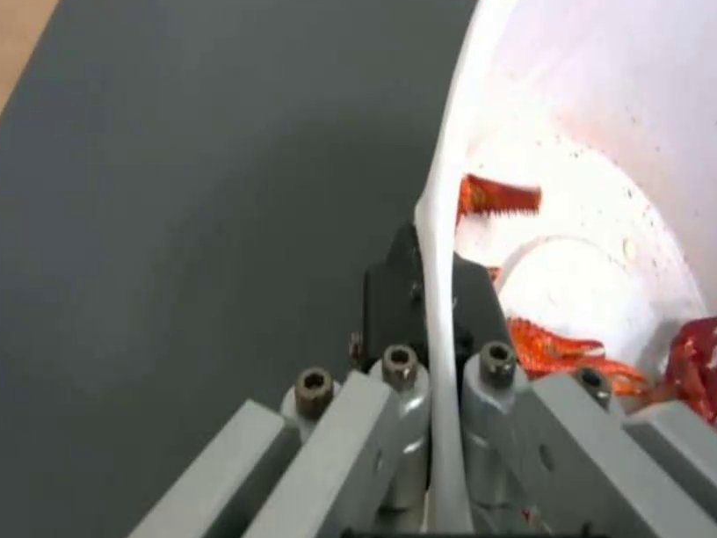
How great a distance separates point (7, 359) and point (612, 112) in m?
0.298

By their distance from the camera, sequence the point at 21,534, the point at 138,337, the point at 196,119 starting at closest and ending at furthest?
1. the point at 21,534
2. the point at 138,337
3. the point at 196,119

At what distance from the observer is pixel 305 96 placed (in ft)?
0.920

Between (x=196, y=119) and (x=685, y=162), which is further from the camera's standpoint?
(x=196, y=119)

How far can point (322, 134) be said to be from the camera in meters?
0.273

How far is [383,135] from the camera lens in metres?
0.282

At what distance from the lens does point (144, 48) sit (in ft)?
0.881

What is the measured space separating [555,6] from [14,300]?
0.260 metres

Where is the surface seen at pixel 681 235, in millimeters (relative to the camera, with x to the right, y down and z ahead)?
(170, -13, 214)

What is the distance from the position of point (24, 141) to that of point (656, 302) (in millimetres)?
338

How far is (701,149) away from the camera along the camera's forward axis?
20.0 centimetres

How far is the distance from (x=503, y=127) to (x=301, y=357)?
5.27 inches

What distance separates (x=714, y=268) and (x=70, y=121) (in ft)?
1.143

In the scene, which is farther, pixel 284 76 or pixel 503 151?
pixel 284 76

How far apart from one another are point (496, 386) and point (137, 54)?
266 millimetres

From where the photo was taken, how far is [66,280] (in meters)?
0.211

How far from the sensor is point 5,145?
0.229 meters

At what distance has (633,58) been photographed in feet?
0.631

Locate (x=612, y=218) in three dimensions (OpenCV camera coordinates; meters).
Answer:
(0.133, -0.020, 0.216)

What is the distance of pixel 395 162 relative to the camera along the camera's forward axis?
27.7 cm

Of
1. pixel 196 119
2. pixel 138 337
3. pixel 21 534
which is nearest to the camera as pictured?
pixel 21 534

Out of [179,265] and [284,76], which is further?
[284,76]

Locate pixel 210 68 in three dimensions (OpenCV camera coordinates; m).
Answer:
(-0.094, -0.096, 0.273)
